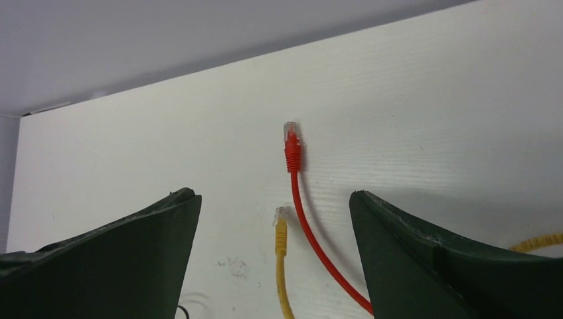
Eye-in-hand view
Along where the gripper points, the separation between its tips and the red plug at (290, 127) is 4 inches.
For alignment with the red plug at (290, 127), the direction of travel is right.
